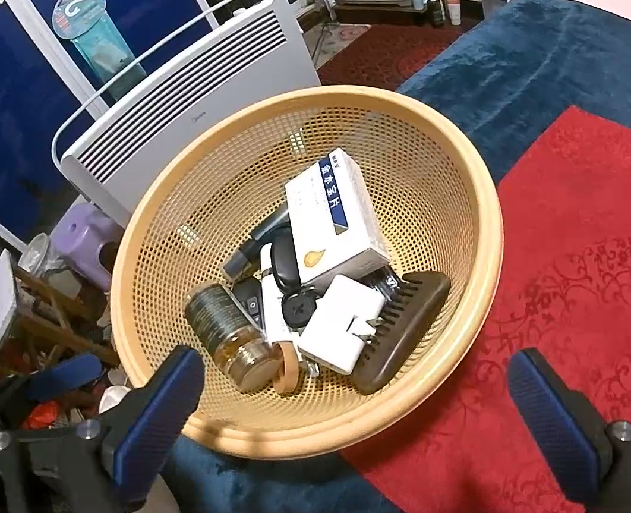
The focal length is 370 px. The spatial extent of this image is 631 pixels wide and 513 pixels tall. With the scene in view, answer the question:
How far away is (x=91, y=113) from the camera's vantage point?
3.879 feet

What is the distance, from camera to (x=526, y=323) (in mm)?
232

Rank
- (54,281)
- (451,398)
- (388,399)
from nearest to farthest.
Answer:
(388,399)
(451,398)
(54,281)

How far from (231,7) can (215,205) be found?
159.8 centimetres

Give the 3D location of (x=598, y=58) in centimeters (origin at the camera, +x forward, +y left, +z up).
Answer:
(35.6, -40.8, 29.5)

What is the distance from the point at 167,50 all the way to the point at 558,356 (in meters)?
1.657

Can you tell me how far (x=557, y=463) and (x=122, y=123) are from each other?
980 millimetres

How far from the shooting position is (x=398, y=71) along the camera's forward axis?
4.064ft

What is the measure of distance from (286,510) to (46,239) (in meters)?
1.389

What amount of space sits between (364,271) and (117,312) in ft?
0.603

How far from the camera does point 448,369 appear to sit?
0.150 meters

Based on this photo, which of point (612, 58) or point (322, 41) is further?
point (322, 41)

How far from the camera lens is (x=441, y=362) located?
15.1 centimetres

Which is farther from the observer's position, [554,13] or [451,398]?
[554,13]

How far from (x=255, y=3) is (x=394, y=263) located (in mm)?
1761

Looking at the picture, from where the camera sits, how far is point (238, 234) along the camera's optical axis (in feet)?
1.113

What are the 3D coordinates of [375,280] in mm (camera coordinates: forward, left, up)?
(274, -46, -18)

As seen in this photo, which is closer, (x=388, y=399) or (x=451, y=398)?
(x=388, y=399)

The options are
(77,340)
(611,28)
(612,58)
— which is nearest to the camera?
(612,58)

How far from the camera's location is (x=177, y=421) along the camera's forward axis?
9.2cm

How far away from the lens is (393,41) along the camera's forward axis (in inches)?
54.08

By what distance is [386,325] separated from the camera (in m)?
0.237

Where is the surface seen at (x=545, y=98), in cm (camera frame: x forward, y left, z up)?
(33.7, -26.5, 18.7)
